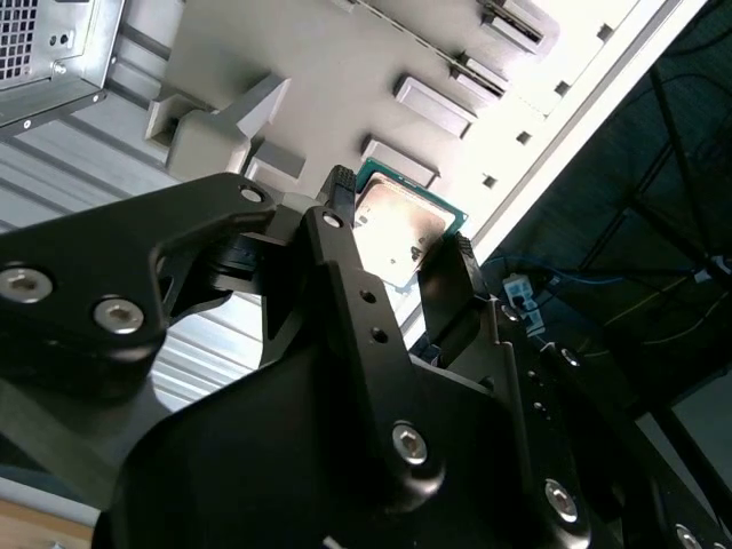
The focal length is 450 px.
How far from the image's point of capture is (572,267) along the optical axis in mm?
1330

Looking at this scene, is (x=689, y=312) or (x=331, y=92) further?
(x=689, y=312)

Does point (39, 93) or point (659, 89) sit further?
point (659, 89)

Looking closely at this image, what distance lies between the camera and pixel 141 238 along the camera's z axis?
79 mm

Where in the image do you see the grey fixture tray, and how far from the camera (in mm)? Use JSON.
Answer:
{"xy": [299, 68], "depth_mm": 303}

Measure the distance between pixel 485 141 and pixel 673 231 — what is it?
40.94 inches

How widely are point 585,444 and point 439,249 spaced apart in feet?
0.242

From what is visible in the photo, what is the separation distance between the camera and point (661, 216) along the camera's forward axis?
1231mm

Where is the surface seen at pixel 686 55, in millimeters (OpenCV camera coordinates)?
(755, -508, 1048)

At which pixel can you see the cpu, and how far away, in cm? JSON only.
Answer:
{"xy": [403, 216], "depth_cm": 14.7}

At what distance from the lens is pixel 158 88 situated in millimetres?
318

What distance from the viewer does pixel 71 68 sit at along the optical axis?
11.35 inches

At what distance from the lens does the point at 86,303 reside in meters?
0.063

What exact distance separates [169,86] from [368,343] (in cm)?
30.5

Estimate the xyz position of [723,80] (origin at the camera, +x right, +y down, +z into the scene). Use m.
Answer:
(0.861, -0.460, 1.074)

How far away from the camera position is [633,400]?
5.334 feet

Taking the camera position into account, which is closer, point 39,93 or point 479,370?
point 479,370

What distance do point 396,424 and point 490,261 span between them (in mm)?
1337

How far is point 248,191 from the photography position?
0.358ft
